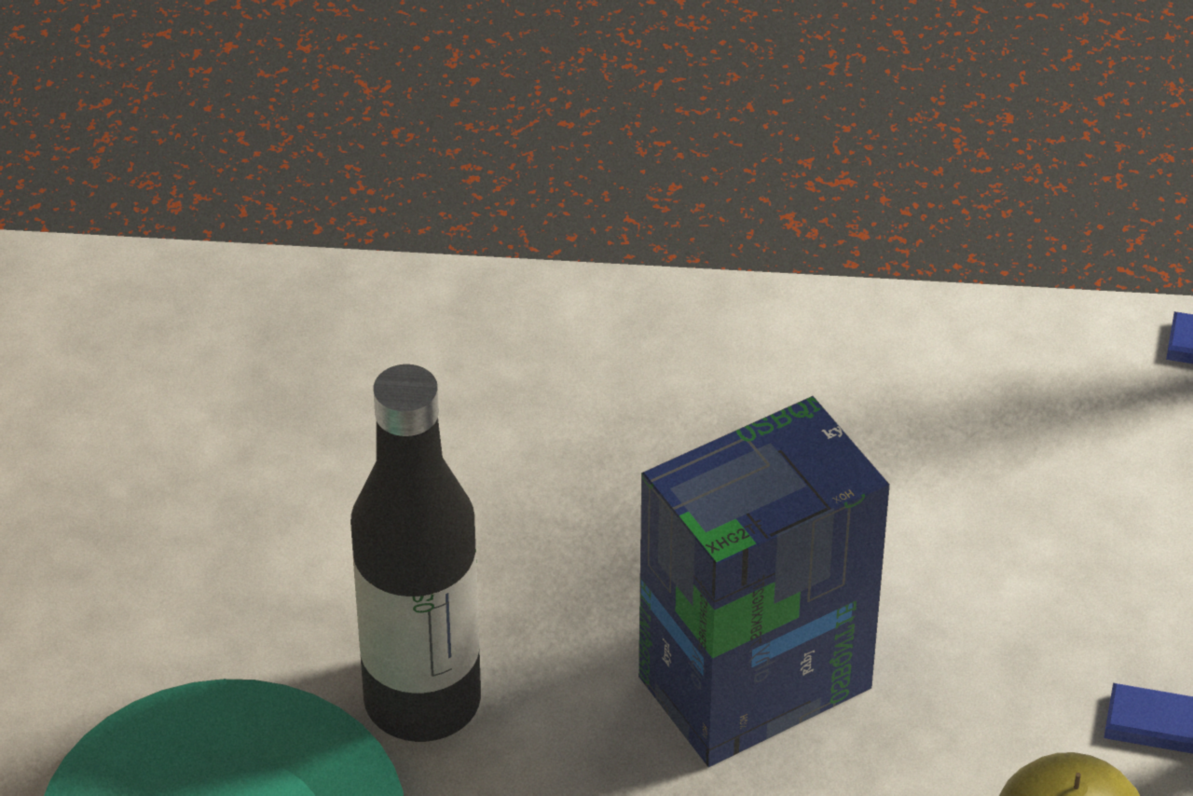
1. Can you tell how far point (583, 391) is from the camera (m)? Just the number.
2.05
2. Which is the more faraway one, the bottle at (415, 570) or point (553, 217)?
point (553, 217)
3. Determine whether the box at (761, 579) is positioned at a distance of less than 1 m from the camera. Write 1 for yes and 0 for no.
0
4. What's the depth to point (1106, 230) (m)? Just the number.
3.00
5. Range to point (979, 710) (m)? Just the number.
1.90
6. What is the distance between the camera and point (981, 702) (m)? Just the number.
1.91
7. I'd like to know how much farther point (1049, 152) is than point (177, 752) from where the camera is. Use m. Just the number.
1.19
